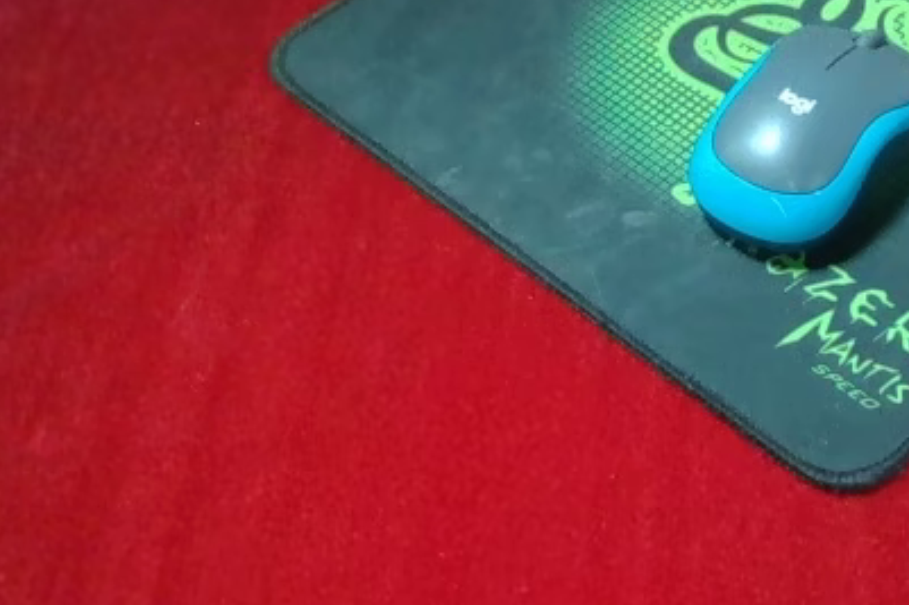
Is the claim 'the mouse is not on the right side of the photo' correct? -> No
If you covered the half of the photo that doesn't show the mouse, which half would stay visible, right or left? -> Right
